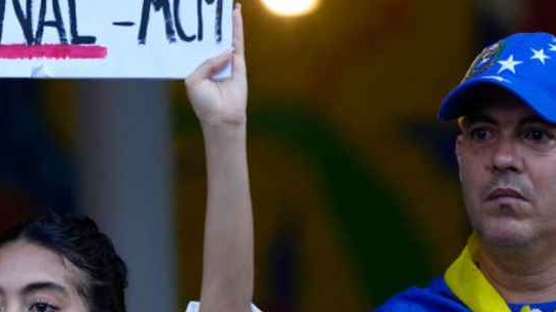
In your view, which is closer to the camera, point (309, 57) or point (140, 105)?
point (140, 105)

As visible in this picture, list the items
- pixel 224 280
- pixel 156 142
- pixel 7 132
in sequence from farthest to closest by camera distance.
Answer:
pixel 7 132 > pixel 156 142 > pixel 224 280

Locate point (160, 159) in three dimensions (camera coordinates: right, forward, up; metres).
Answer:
(-0.35, 10.71, -0.01)

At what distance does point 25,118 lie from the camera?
15692mm

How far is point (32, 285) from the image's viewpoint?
18.5 ft

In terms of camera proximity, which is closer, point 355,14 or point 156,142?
point 156,142

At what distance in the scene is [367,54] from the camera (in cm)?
1625

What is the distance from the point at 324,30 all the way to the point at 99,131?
538 cm

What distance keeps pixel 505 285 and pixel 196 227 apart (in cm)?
966

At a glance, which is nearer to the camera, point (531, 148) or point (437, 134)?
point (531, 148)

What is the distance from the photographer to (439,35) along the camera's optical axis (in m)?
16.5

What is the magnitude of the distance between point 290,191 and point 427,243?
32.7 inches

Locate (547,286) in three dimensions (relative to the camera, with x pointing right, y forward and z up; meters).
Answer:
(0.45, 5.91, -0.22)

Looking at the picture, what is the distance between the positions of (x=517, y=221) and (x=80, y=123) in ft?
17.5

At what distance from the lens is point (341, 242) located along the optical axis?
16.0 meters

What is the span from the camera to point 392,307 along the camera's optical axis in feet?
19.8

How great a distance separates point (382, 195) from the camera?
53.2 feet

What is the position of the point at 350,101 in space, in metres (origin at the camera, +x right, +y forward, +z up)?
(0.33, 16.17, 0.25)

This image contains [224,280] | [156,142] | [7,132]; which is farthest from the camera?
[7,132]

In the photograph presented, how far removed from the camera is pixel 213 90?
5.45 metres

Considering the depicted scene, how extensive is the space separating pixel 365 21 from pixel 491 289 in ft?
34.2

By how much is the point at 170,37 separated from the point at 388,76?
1074 centimetres

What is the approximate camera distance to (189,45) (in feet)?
18.2
